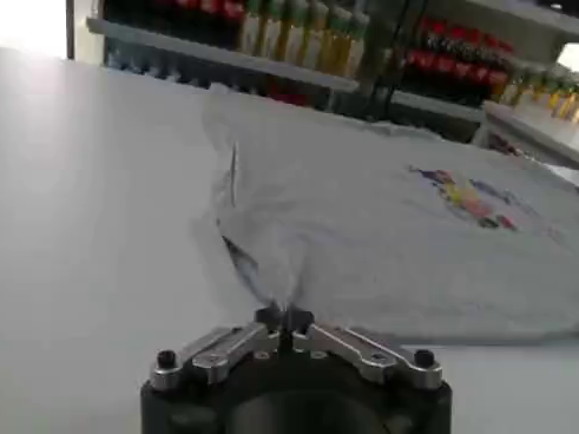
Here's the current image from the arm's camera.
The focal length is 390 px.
> please estimate depth for the cloth at (376,223)
Use cm.
36.5 cm
> Check if the point at (138,113) is closer to camera than the point at (5,316).
No
> The point at (241,123) vs the point at (79,237): is the first one nearer the camera?
No
> how far away is the point at (140,249) from the camera in this shot
Use cm.
24.6 cm
> Looking at this photo, what's the depth of the point at (294,155)? Use cm.
45.2 cm
> Please report the distance between the lens and the point at (145,181). Use cm.
31.8 cm
